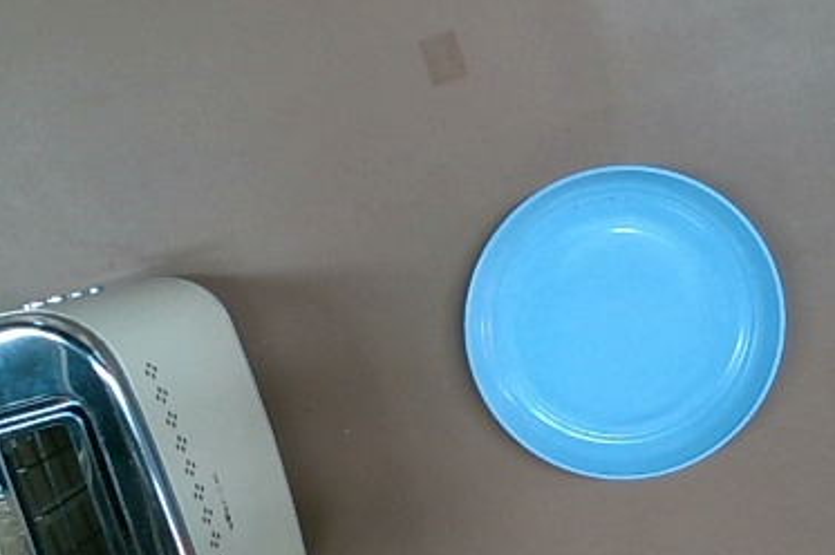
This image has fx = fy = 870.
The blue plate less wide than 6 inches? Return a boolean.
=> False
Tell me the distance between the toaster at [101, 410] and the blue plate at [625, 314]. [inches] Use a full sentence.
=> In the real scene, the toaster at [101, 410] and the blue plate at [625, 314] are separated by 12.5 inches, point to point.
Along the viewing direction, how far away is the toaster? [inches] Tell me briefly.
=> The toaster lies at roughly 15.7 inches from the camera.
